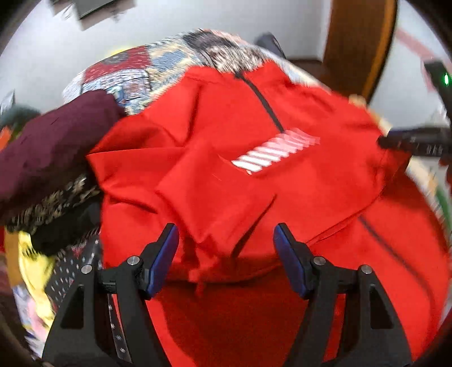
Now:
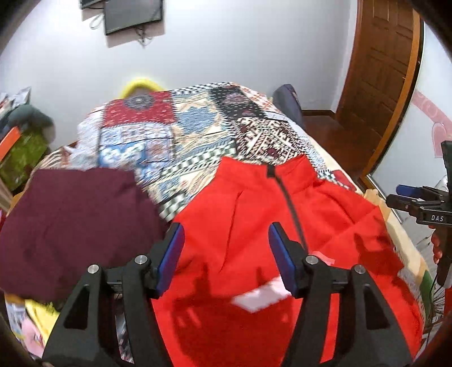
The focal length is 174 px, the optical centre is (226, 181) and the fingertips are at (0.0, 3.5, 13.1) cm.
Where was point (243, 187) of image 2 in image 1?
[208, 85]
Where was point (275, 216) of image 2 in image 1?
[243, 104]
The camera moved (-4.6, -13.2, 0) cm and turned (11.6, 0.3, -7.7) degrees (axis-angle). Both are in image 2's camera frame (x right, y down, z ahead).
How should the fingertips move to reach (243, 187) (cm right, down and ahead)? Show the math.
Same point in image 1: (208, 85)
Lens distortion: too large to triangulate
Depth ≈ 30.2 cm
Right of the camera = (x − centre x) × depth / focal length = (243 − 226) × 30.2 / 174 = 3.0 cm
Down from the camera = (y − centre y) × depth / focal length = (187 − 181) × 30.2 / 174 = 1.0 cm
Offset = (right, down, depth) − fingertips = (3.0, 1.0, 30.2) − (0.0, 3.5, 13.1) = (3.0, -2.5, 17.1) cm
Between the fingers? no
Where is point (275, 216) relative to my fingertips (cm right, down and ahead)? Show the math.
Same point in image 1: (243, 104)
Lens distortion: too large to triangulate
Depth ≈ 29.2 cm
Right of the camera ≈ 8.5 cm
Down from the camera ≈ 6.1 cm
Offset = (right, down, depth) − fingertips = (8.5, 6.1, 29.2) − (0.0, 3.5, 13.1) = (8.5, 2.6, 16.1) cm
Between the fingers? no
